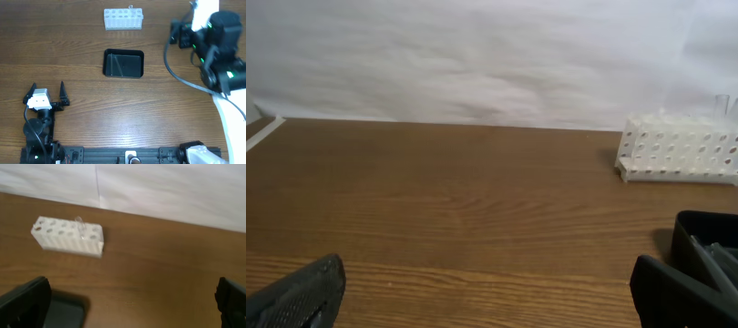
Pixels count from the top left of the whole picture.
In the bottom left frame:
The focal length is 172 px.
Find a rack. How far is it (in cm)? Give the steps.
Pixel: (68, 236)
Edges: (31, 230), (103, 241)
Span in the image = sqrt((103 - 31)^2 + (241 - 230)^2) = 73 px
True span: about 19.3 cm
Depth = focal length * true span / span in the image = 172 * 19.3 / 73 = 45.5 cm
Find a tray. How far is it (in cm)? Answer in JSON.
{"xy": [65, 309], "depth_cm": 42.0}
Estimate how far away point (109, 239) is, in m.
0.552
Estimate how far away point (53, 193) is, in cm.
60.5
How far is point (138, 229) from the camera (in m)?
0.586
